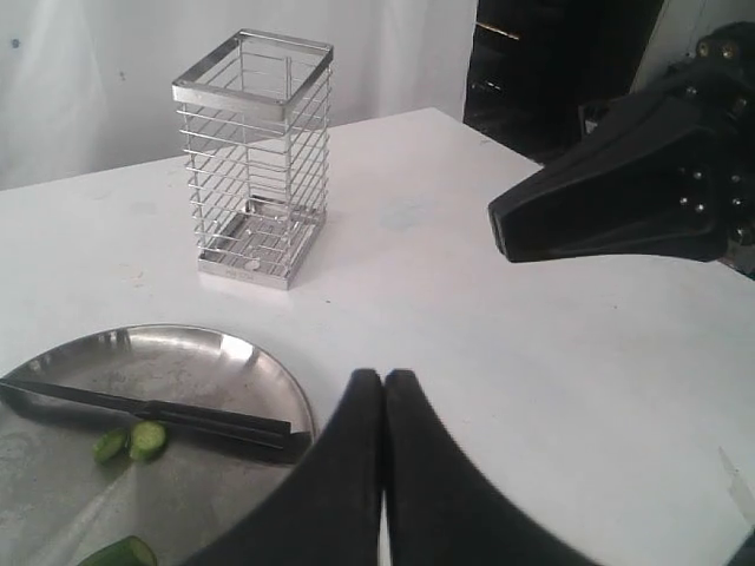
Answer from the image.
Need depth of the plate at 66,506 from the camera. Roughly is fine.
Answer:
0.39 metres.
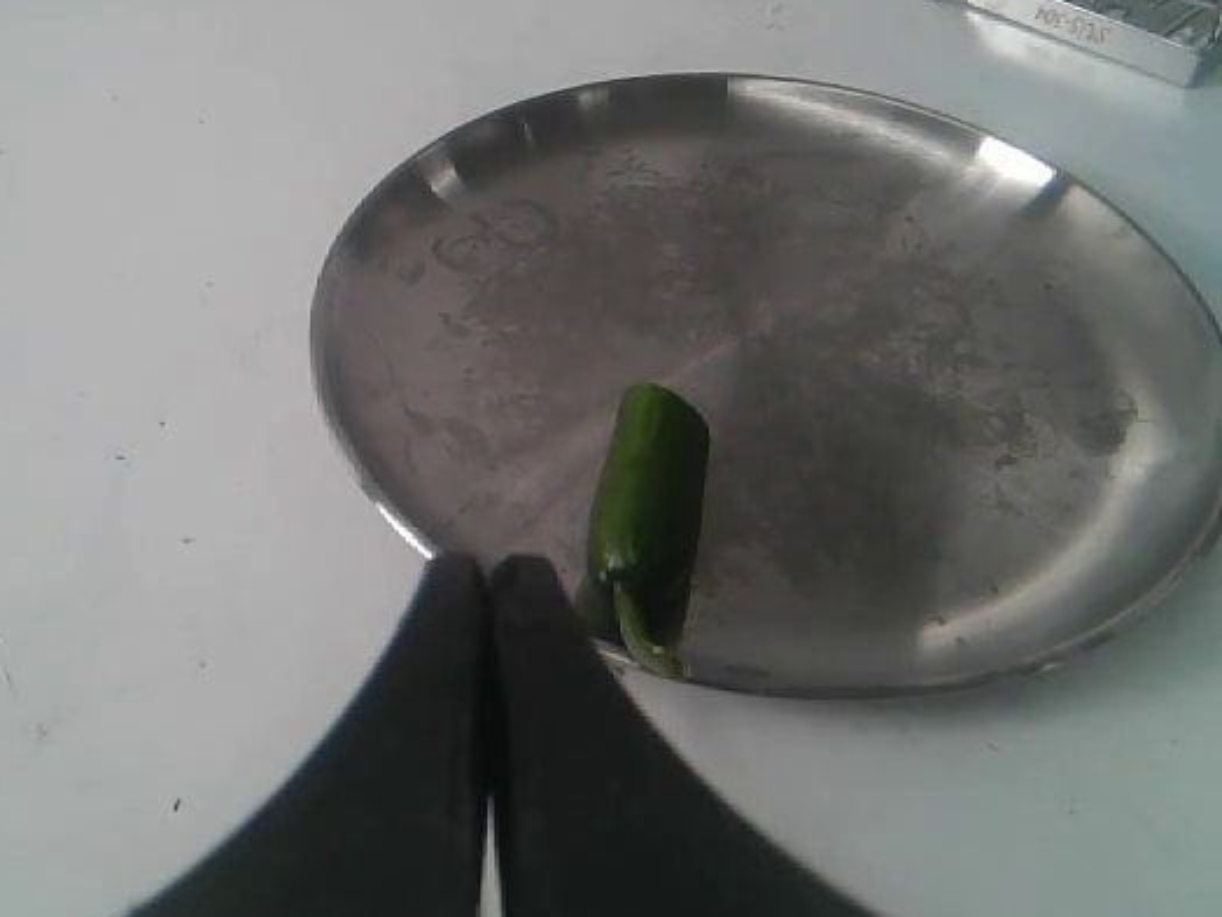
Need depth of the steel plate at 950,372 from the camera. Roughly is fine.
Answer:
0.33 metres.
